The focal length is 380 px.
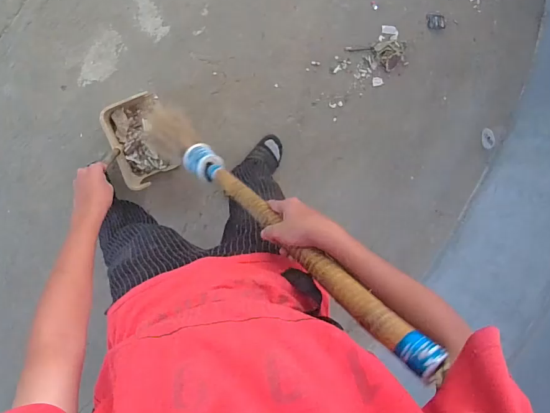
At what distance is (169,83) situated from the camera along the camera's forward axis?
118.9 centimetres

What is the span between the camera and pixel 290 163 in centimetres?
141.0

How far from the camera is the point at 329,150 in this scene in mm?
1424

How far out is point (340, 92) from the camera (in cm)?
134.7

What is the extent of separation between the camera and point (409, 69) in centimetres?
139.0

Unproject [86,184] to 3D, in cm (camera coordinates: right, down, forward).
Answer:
(-29.0, -3.0, 54.1)

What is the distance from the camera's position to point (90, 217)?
0.512 m

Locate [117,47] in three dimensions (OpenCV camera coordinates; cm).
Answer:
(-51.4, -52.9, 111.7)

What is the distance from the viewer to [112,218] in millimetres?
1090

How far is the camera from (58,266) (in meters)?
0.425

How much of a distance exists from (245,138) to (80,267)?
96.1 centimetres

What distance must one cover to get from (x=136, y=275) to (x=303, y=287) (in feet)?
0.954

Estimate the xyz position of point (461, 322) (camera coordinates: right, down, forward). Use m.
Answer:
(0.224, 0.140, 0.399)

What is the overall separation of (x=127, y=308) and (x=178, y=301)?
0.344 ft

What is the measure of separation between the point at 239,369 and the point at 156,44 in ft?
3.701

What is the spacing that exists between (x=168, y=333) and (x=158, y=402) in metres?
0.122

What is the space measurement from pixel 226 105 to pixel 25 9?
2.675ft

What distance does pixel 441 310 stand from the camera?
16.05 inches
